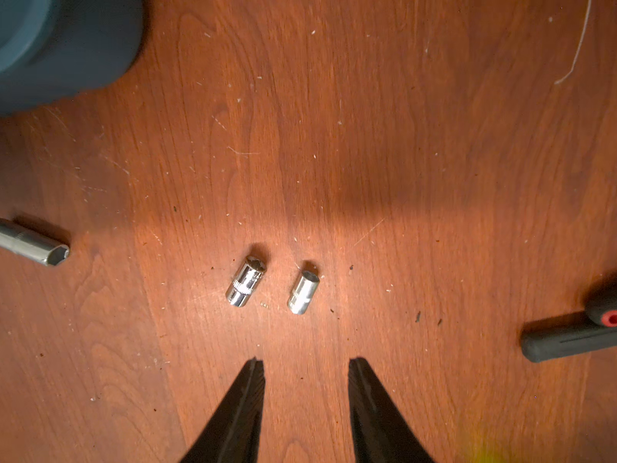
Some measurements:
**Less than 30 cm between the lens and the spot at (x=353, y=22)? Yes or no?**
Yes.

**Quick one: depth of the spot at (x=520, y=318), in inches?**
Maybe 6.8 in.

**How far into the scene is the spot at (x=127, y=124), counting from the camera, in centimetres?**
Roughly 16.5 cm from the viewpoint.

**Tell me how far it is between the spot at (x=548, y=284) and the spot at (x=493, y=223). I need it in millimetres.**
It's about 55 mm.

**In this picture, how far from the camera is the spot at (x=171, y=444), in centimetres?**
Maybe 22.1 cm.

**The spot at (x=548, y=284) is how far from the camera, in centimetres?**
Maybe 16.8 cm.

